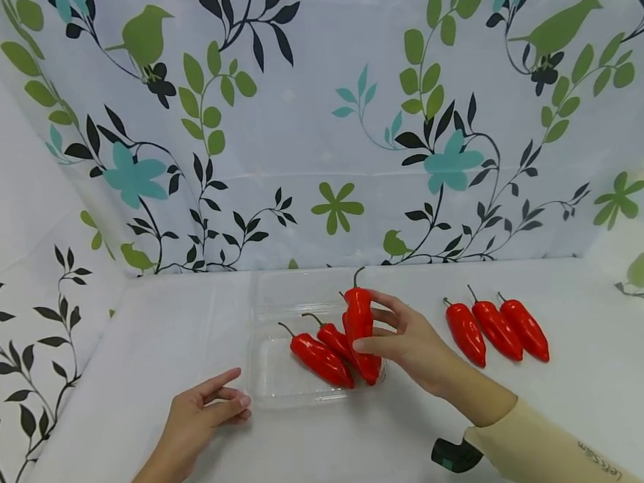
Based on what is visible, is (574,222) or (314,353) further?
(574,222)

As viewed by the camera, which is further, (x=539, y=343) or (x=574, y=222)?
(x=574, y=222)

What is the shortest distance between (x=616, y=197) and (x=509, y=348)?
418 millimetres

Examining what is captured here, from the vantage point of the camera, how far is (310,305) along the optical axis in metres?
0.715

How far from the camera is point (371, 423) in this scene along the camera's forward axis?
19.89 inches

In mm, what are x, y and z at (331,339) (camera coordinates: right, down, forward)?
(16, 175, 568)

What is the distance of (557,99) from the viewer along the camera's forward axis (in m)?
0.559

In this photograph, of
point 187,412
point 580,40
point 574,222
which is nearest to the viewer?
point 187,412

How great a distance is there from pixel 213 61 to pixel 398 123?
0.294m

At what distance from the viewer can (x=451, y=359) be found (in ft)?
1.256

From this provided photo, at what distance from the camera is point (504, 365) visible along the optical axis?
1.888 feet

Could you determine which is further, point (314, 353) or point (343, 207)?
point (343, 207)

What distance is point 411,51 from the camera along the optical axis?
50.1cm

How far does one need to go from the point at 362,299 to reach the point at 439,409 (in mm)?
228

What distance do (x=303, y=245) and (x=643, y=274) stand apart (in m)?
0.653

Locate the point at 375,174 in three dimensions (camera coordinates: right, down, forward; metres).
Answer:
(0.095, -0.133, 0.635)

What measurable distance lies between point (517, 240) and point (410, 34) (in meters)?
0.517

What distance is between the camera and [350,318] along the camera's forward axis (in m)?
0.450

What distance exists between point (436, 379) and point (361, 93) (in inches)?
17.56

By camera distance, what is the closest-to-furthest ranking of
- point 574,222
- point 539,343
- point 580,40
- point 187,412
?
point 187,412
point 580,40
point 539,343
point 574,222

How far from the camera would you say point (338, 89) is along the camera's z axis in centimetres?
53.5

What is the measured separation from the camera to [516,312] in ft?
2.054

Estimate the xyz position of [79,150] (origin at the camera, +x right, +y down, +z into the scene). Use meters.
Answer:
(-0.403, -0.167, 0.590)
